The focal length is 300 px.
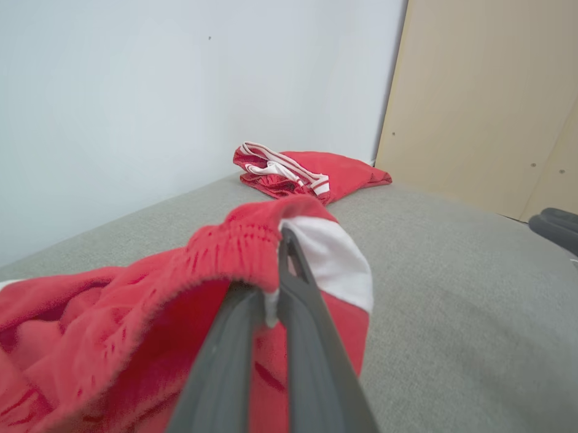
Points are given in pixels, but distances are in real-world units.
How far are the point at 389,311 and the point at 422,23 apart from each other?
105.0 cm

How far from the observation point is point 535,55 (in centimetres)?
83.0

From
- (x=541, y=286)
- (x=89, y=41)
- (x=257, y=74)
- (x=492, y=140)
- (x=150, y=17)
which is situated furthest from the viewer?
(x=492, y=140)

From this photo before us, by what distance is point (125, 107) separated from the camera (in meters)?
0.46

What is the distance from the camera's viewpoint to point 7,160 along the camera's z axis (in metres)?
0.35

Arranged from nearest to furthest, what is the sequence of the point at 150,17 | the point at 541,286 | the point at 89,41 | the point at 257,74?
the point at 541,286, the point at 89,41, the point at 150,17, the point at 257,74

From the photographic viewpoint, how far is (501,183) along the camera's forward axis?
3.214ft

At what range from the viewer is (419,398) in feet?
0.63

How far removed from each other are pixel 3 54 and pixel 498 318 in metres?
0.60

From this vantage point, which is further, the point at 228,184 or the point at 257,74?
the point at 257,74

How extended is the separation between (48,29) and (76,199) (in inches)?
9.08

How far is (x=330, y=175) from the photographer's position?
42.8 cm

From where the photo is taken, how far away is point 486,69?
35.75 inches

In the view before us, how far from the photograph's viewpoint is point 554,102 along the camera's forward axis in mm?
837

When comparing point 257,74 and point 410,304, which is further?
point 257,74

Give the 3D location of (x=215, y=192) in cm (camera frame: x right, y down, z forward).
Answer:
(-10.6, -3.5, 42.6)

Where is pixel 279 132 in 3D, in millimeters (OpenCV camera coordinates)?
(-25, -217, 780)

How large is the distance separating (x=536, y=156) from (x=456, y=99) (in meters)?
0.29

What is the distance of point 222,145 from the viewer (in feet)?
2.12

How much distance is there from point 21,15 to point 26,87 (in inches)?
3.24

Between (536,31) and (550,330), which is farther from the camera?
(536,31)

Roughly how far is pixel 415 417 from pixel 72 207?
1.670 ft

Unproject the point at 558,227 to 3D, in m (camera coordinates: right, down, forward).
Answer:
(0.188, 0.008, 0.214)
